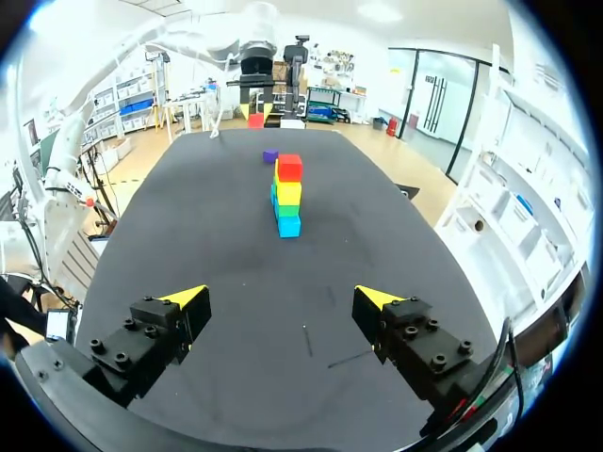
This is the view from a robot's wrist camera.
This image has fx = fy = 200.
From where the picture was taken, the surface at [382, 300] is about 8.0 centimetres away.
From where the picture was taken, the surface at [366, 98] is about 384.1 centimetres away.
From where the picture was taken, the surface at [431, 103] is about 267.0 centimetres away.
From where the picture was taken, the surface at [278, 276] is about 26.2 centimetres away.
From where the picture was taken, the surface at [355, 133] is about 342.5 centimetres away.
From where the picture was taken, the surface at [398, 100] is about 346.1 centimetres away.
